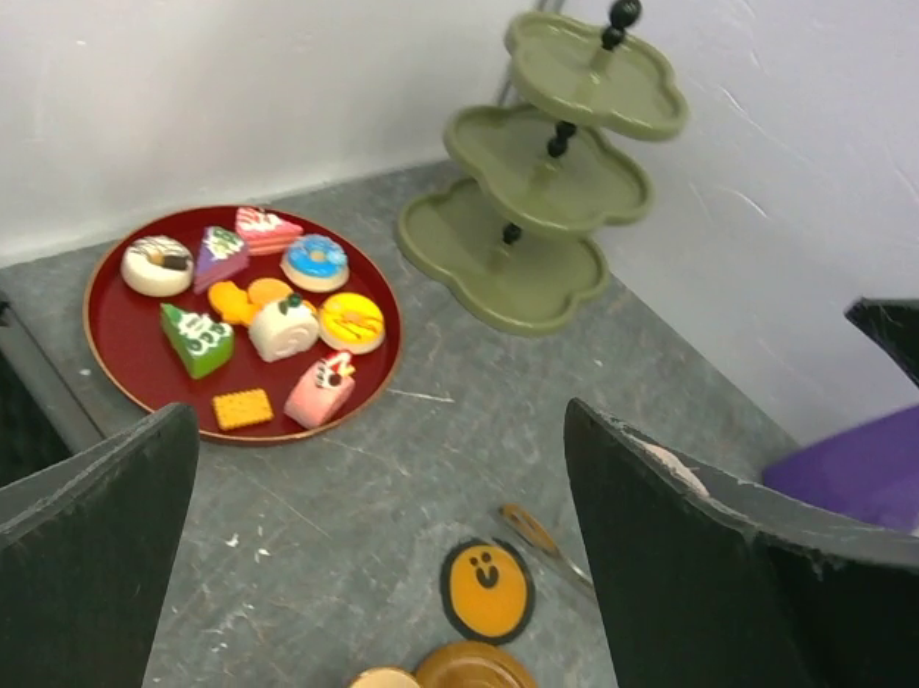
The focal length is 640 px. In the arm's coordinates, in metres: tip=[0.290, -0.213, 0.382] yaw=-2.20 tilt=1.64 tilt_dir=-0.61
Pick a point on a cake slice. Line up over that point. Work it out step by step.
Cake slice: pixel (200, 338)
Spot straight below the gripper: below the image
Error right in the image ~ -0.088 m
Error up in the image ~ 0.297 m
Image right, in the arm's axes = (cos(yaw), sin(yaw)) = (cos(-2.20), sin(-2.20)) = (-0.589, -0.808)
Image up, in the arm's axes = (-sin(yaw), cos(yaw)) = (0.808, -0.589)
Move = error right * image right + error up * image up = -0.088 * (-0.589, -0.808) + 0.297 * (0.808, -0.589) = (0.292, -0.104) m
New position = tip + move = (0.290, -0.213) + (0.292, -0.104) = (0.582, -0.317) m
Distance to move = sqrt(0.292**2 + (-0.104)**2) = 0.310 m
Already lined up (within 0.02 m)? 0.310 >= 0.02, so no
